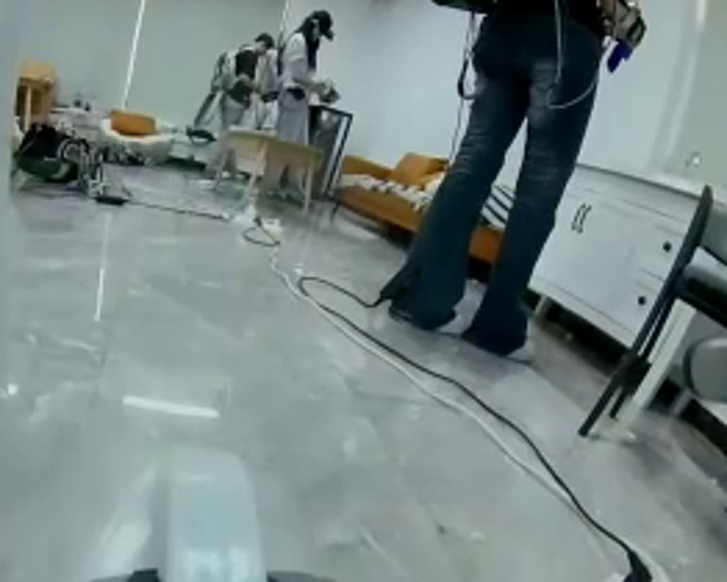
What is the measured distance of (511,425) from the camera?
837 mm

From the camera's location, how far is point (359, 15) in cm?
533.3

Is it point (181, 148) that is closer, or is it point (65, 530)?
point (65, 530)

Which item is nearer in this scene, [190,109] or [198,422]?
[198,422]

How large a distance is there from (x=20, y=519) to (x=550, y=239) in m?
2.163

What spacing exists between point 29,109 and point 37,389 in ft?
17.030

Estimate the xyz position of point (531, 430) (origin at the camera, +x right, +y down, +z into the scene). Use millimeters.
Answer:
(349, 264, 857)

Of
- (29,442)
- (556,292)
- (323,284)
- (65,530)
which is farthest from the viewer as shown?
(556,292)

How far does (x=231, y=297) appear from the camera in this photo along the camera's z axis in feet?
3.020

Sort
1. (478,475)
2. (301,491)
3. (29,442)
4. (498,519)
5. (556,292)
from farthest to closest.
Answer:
(556,292) → (478,475) → (498,519) → (301,491) → (29,442)

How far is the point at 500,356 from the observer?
1.313m

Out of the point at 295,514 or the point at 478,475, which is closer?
the point at 295,514

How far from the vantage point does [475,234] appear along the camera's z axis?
2.564 meters

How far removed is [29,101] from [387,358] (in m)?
5.225

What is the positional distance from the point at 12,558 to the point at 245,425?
0.320 m

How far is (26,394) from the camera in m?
0.362

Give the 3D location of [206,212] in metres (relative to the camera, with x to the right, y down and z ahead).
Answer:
(-0.740, -0.413, 1.984)

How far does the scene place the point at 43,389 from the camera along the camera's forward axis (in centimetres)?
38.4

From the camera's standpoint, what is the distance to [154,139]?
13.696 ft

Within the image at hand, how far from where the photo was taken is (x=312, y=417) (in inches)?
22.78

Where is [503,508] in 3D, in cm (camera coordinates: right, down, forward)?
(20.9, 28.4, 55.8)

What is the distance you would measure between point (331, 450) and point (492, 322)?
921mm

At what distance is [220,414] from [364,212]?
119.92 inches
